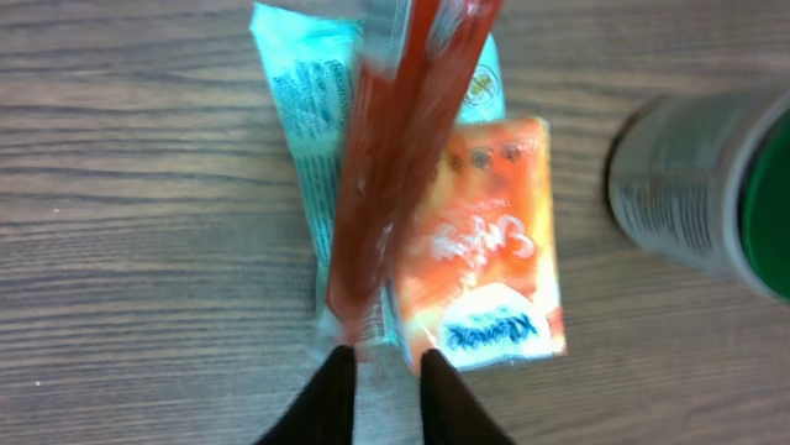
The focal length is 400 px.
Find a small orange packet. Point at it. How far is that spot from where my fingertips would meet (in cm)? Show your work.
Where the fingertips would meet: pixel (390, 368), depth ≈ 9.5 cm
Small orange packet: pixel (475, 284), depth ≈ 12.3 cm
Ahead = object depth − fingertip depth = 12.3 − 9.5 = 2.8 cm
Right of the fingertips ≈ 2.6 cm
Down from the fingertips ≈ -1.5 cm
Distance = √(ahead² + right² + down²) = √(2.8² + 2.6² + (-1.5)²) = 4.1 cm
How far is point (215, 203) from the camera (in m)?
0.15
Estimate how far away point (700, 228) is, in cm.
12.4
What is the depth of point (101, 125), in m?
0.14
